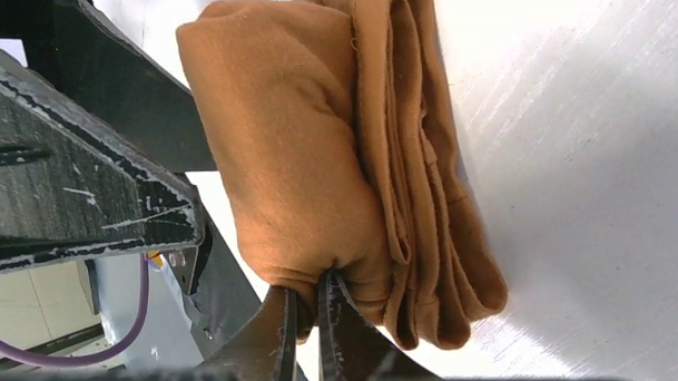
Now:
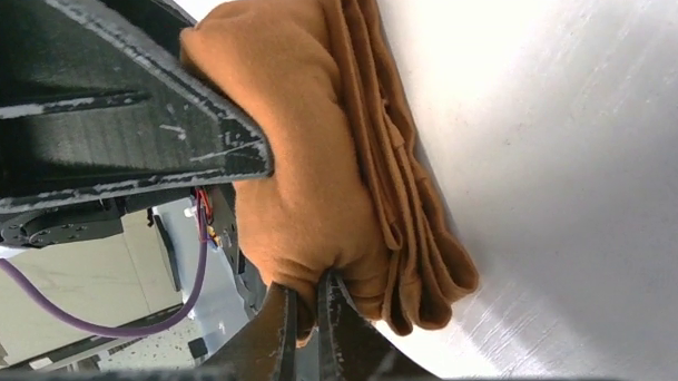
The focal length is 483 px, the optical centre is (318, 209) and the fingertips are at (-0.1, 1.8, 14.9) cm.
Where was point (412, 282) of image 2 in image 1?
[432, 302]
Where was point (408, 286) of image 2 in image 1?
[427, 306]
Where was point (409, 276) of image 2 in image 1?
[429, 296]
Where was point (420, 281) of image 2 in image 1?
[439, 300]
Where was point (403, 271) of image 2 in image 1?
[417, 288]
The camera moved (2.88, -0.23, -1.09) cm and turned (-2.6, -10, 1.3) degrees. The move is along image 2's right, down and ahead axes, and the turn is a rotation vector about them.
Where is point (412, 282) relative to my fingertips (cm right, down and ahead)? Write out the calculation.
Match in image 1: (432, 302)
Lens distortion: small
With the camera's turn undone = (432, 302) rotated by (2.6, 10, -1.3) degrees = (527, 281)
Disparity in x = 527 - 412 = 115 px
Pixels from centre = 527 - 318 = 209 px
Depth = (focal length · move right - pixels from centre · move ahead) / disparity = (483 · 2.88 - 209 · (-1.09)) / 115 = (1391.04 - (-227.81)) / 115 = 1618.85 / 115 = 14.1 cm
Right of the camera = (x - centre x) · depth / focal length = (412 - 318) · 14.1 / 483 = 2.7 cm
Down from the camera = (y - centre y) · depth / focal length = (282 - 209) · 14.1 / 483 = 2.1 cm
From the fingertips = (right, down, depth) - fingertips = (2.7, 2.1, 14.1) - (-0.1, 1.8, 14.9) = (2.8, 0.3, -0.8) cm
Would closing now pinch that exact spot? maybe
